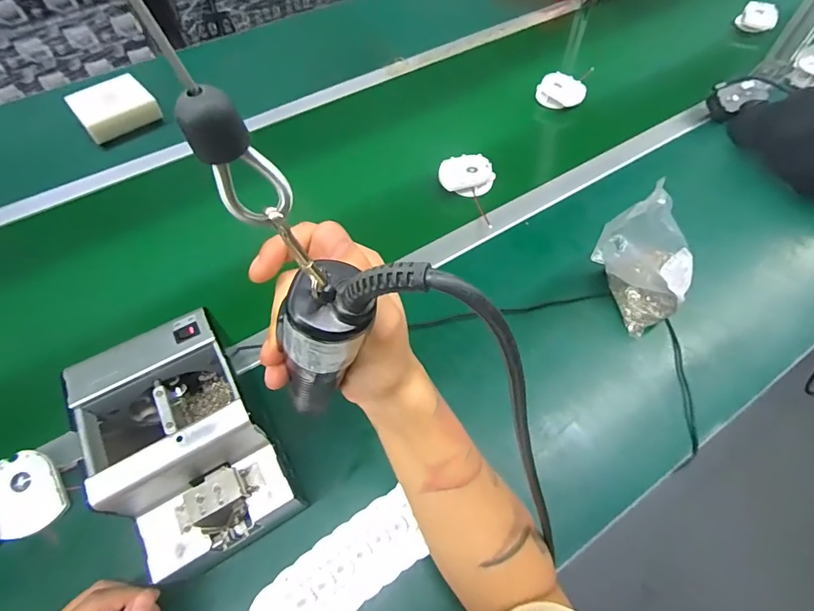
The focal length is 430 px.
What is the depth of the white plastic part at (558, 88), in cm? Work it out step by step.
Opposite edges: (535, 90), (586, 90)
True size ≈ 9.8 cm
Size in pixels = 586 - 535 = 51 px
Distance = focal length × true size / size in pixels = 430 × 9.8 / 51 = 82.6 cm
